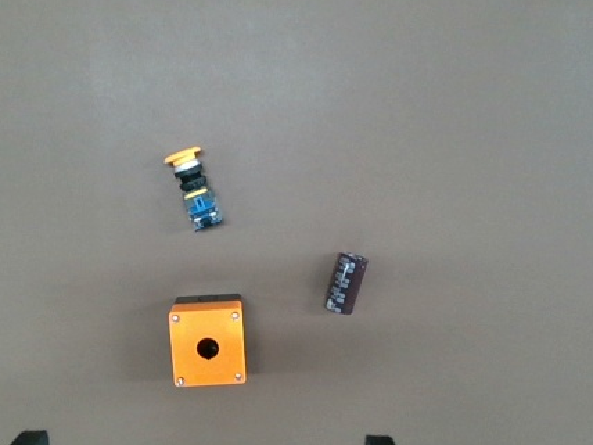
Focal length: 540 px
How far into the scene is the brown table near (x=466, y=85), counting from the camera (inches)? Answer in JSON.
=> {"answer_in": 22.6}
How far does the camera sit from the small dark cylinder near (x=345, y=283) (inches)? Answer in JSON.
=> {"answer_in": 22.1}
Estimate depth: the orange-capped button near (x=194, y=192). I need it in inches. Answer in JSON.
=> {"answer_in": 20.7}
